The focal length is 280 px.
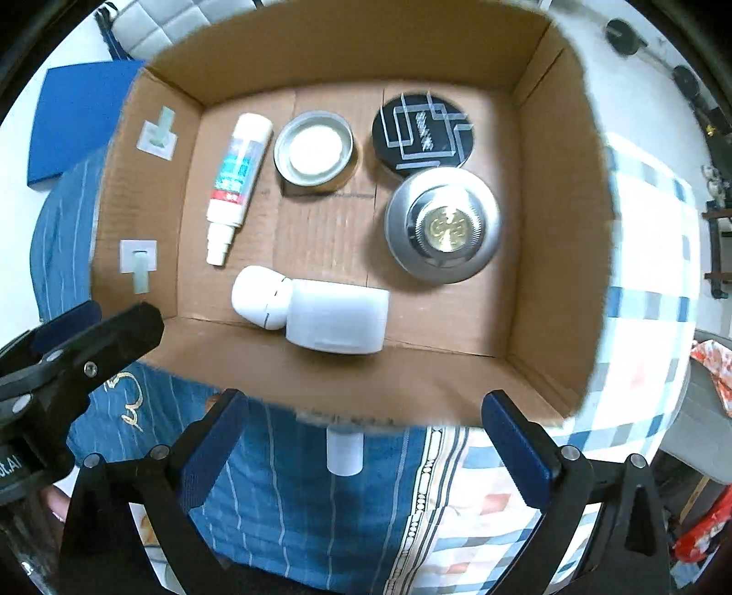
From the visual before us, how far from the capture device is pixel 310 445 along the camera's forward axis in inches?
10.18

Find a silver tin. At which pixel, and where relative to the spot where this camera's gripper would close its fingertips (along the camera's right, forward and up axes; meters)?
(315, 152), offset (-0.038, 0.072, 0.164)

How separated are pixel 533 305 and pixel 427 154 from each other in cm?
13.2

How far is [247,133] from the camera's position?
200 mm

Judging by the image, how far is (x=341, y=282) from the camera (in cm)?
23.1

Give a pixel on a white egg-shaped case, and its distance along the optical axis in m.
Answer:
(260, 295), 0.209 m

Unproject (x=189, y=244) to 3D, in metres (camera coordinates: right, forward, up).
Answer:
(-0.177, 0.250, 0.069)

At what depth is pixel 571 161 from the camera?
0.393ft

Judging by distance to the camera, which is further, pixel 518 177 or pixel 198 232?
pixel 198 232

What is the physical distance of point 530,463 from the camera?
69 millimetres

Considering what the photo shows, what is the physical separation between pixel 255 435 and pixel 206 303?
146mm

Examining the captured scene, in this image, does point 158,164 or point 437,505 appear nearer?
point 158,164

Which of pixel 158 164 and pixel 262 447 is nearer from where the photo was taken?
pixel 158 164

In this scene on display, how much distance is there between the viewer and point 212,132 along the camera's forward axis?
0.760 ft

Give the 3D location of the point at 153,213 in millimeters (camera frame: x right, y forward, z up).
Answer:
(-200, 208, 94)

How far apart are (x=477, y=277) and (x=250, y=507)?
378 mm

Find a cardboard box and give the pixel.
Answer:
[347,50]

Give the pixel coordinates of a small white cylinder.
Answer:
(344, 451)

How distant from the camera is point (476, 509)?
0.795 ft

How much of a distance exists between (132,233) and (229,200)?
0.325ft

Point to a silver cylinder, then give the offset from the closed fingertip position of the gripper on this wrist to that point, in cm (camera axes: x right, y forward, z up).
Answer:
(441, 224), offset (4.8, 3.6, 8.9)

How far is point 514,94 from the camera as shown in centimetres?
17.7

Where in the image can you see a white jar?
(338, 316)
